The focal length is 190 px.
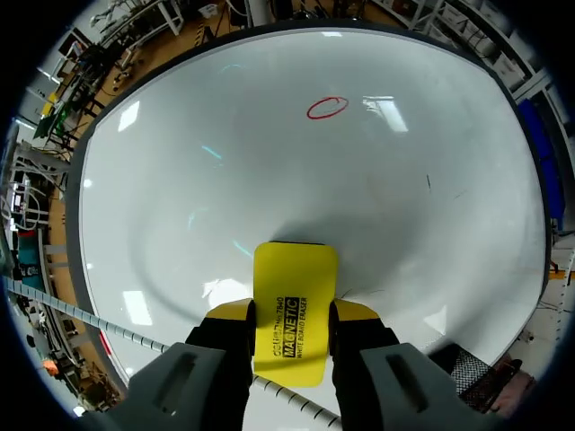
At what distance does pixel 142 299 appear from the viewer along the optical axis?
13.6 centimetres

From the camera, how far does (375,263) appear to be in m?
0.129

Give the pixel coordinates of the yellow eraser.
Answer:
(296, 287)

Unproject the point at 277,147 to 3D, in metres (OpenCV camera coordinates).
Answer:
(-0.012, -0.056, 0.140)

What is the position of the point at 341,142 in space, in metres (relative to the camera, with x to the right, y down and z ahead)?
(0.039, -0.062, 0.138)

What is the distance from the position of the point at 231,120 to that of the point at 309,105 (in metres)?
0.070

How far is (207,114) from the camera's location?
147mm

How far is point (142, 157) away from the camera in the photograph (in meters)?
0.149

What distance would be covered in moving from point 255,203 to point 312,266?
6.6cm

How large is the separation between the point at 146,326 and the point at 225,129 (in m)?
0.216

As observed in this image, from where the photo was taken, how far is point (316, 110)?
5.57 inches

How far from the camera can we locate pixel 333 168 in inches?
5.37

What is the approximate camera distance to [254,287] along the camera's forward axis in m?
0.096

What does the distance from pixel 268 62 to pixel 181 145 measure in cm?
12.5

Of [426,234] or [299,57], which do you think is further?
[299,57]

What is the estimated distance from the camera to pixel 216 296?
13.3 centimetres
